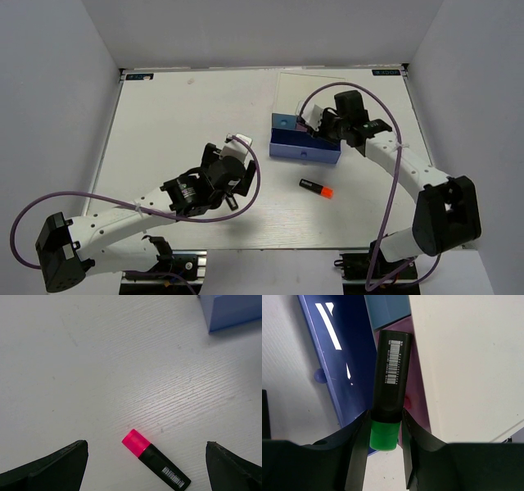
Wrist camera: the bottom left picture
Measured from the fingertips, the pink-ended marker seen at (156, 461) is 13cm away.
